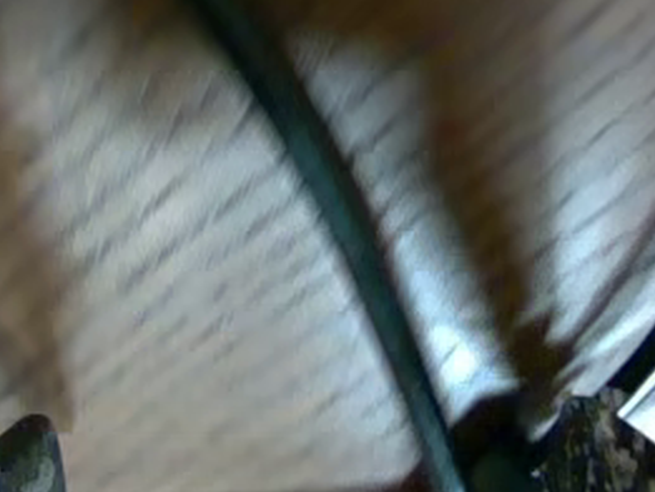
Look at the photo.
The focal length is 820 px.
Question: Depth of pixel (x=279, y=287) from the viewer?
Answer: Estimated at 9.3 cm.

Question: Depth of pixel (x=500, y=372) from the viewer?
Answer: Estimated at 10.7 cm.

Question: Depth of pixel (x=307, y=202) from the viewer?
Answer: Estimated at 8.5 cm.

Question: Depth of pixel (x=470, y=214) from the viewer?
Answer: Estimated at 8.9 cm.

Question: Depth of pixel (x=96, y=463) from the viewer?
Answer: Estimated at 11.0 cm.

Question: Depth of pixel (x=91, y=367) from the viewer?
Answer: Estimated at 9.8 cm.

